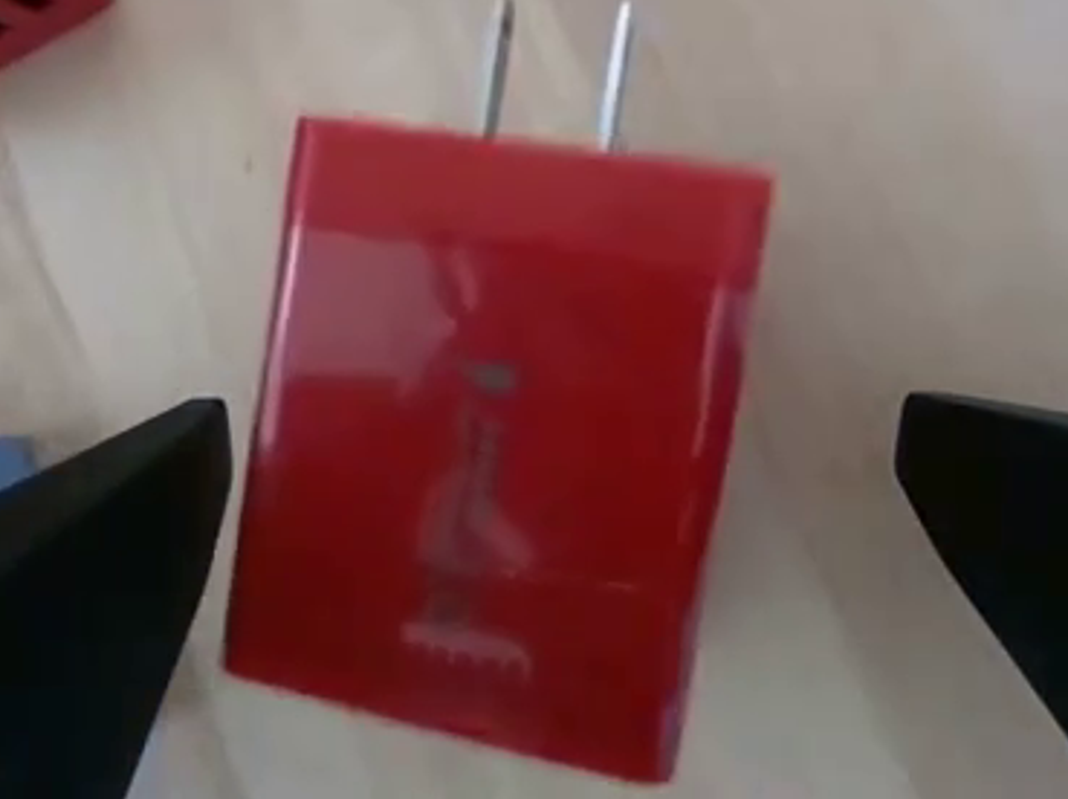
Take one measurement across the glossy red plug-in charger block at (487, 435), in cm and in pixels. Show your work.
True size ≈ 5.5 cm
Endpoints: (437, 731), (538, 143)
Size in pixels = √((538 − 437)² + (731 − 143)²) = 597 px
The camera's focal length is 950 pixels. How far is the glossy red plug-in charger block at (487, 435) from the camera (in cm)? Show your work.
Depth = focal length × true size ÷ size in pixels = 950 × 5.5 ÷ 597 = 8.8 cm
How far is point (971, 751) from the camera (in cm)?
12.6
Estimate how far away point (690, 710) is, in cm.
13.4
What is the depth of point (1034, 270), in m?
0.126
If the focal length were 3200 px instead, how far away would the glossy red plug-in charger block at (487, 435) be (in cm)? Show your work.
Depth = focal length × true size ÷ size in pixels = 3200 × 5.5 ÷ 597 = 29.5 cm
